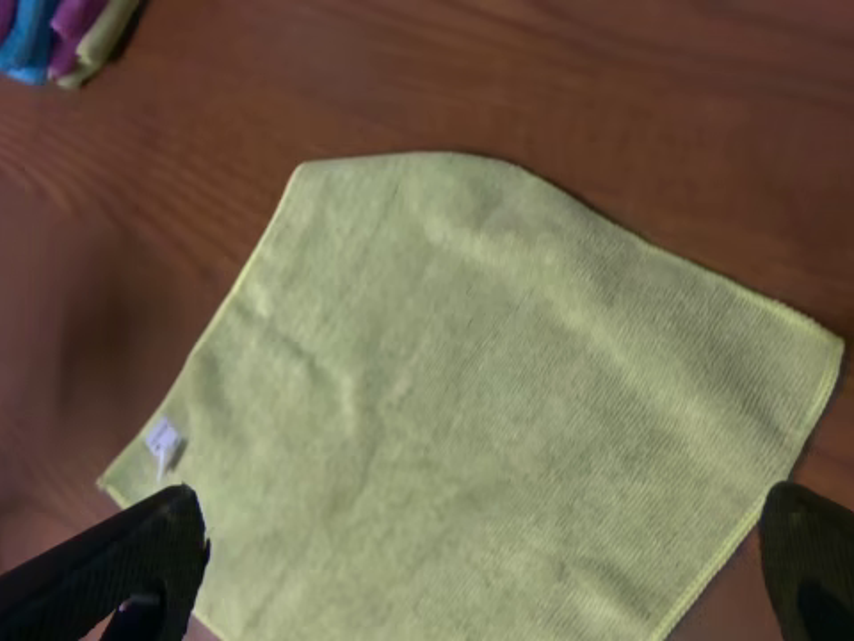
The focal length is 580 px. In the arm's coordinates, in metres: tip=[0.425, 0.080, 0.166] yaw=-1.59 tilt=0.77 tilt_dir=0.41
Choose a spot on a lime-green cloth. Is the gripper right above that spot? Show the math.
Lime-green cloth: at (493, 408)
Where the gripper would land: (626, 494)
Gap right in the image ~ -0.062 m
Gap up in the image ~ 0.039 m
Image right, in the arm's axes = (cos(yaw), sin(yaw)) = (cos(-1.59), sin(-1.59)) = (-0.019, -1.000)
Image up, in the arm's axes = (-sin(yaw), cos(yaw)) = (1.000, -0.019)
Move = gap right * image right + gap up * image up = -0.062 * (-0.019, -1.000) + 0.039 * (1.000, -0.019) = (0.040, 0.061) m
New position = tip + move = (0.425, 0.080) + (0.040, 0.061) = (0.465, 0.141) m
Length of the move = sqrt(0.040**2 + 0.061**2) = 0.073 m
Lined up (within 0.02 m)? 0.073 >= 0.02, so no
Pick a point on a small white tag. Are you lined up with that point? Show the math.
Small white tag: at (162, 438)
Where the gripper would land: (626, 494)
Gap right in the image ~ -0.285 m
Gap up in the image ~ 0.028 m
Image right, in the arm's axes = (cos(yaw), sin(yaw)) = (cos(-1.59), sin(-1.59)) = (-0.019, -1.000)
Image up, in the arm's axes = (-sin(yaw), cos(yaw)) = (1.000, -0.019)
Move = gap right * image right + gap up * image up = -0.285 * (-0.019, -1.000) + 0.028 * (1.000, -0.019) = (0.033, 0.284) m
New position = tip + move = (0.425, 0.080) + (0.033, 0.284) = (0.458, 0.364) m
Length of the move = sqrt(0.033**2 + 0.284**2) = 0.286 m
Lined up (within 0.02 m)? 0.286 >= 0.02, so no
